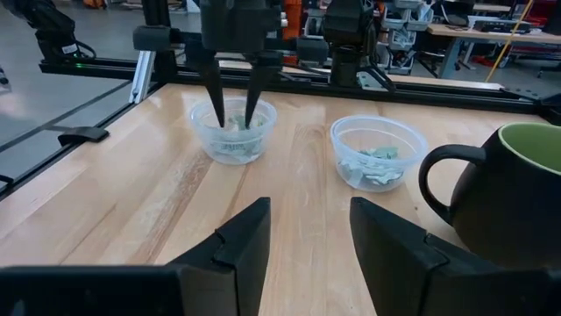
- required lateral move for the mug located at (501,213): Right
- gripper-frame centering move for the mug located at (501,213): Right: 14.9 cm / down: 5.3 cm
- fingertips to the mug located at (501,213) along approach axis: 8.2 cm
